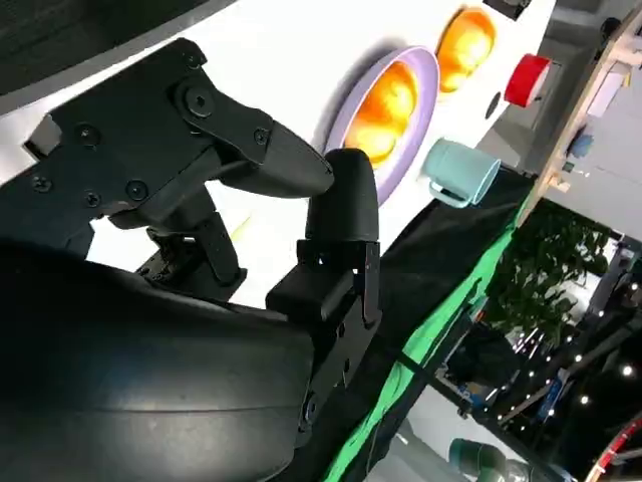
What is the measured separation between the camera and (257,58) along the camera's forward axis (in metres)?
0.247

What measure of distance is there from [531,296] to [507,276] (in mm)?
340

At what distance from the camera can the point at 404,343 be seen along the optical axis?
981 mm

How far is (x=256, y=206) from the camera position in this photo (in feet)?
1.072

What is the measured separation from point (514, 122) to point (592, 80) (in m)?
0.529

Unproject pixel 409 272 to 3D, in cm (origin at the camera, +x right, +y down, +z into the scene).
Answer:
(23.8, 7.6, 106.5)

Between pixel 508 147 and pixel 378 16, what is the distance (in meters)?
2.260

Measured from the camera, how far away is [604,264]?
3.899 m

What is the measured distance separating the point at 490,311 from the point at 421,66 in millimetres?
4317

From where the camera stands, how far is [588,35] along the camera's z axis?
6.192 feet

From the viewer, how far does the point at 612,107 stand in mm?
2019

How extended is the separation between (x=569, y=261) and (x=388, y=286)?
146.81 inches

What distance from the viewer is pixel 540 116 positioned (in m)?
2.120

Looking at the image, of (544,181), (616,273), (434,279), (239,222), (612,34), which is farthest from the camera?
(616,273)

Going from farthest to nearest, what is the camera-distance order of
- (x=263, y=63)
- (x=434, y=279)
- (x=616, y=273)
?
(x=616, y=273) → (x=434, y=279) → (x=263, y=63)

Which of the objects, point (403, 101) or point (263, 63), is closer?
point (263, 63)

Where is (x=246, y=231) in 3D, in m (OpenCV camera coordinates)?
(-0.064, -0.011, 0.333)

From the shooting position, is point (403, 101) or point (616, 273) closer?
point (403, 101)

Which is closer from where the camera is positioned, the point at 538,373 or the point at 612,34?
the point at 612,34

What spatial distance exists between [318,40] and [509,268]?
4342mm

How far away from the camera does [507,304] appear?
4.229 meters

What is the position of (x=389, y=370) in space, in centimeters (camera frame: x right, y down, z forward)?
(16.6, 30.8, 96.1)

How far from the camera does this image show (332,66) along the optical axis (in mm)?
311
